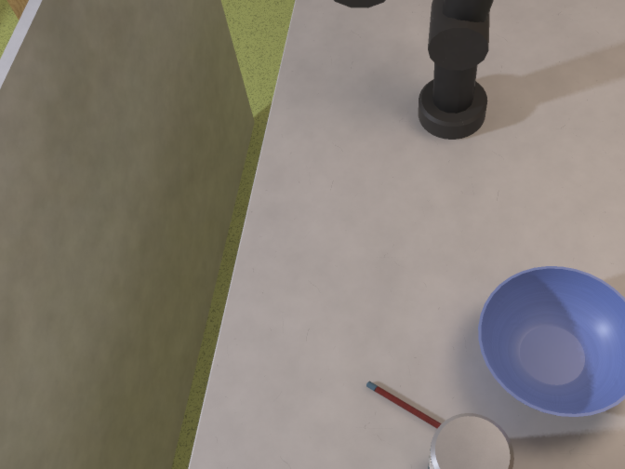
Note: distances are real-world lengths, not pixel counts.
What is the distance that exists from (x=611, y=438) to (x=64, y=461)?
81.8 centimetres

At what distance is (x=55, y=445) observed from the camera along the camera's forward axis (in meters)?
1.101

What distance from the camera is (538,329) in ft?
2.661

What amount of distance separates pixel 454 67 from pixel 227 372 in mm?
448

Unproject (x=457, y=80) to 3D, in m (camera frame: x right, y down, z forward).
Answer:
(0.179, -0.190, 0.888)

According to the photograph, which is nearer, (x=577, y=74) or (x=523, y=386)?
(x=523, y=386)

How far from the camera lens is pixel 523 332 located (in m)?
0.810

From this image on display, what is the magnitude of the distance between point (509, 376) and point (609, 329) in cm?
12.2

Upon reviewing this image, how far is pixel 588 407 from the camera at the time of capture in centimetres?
73.6

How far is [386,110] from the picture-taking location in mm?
1001

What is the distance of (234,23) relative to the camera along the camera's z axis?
235.3 cm

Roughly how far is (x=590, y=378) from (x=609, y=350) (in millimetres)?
37

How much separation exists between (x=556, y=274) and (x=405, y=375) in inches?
7.89

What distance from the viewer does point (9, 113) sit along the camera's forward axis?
36.25 inches

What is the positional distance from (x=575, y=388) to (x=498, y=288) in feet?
0.436

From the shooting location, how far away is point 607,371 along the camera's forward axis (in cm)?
76.7

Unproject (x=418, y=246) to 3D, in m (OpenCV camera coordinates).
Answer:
(0.131, 0.014, 0.886)

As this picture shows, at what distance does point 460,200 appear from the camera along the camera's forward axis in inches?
35.95

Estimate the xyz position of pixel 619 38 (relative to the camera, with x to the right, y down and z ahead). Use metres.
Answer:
(0.434, -0.277, 1.020)
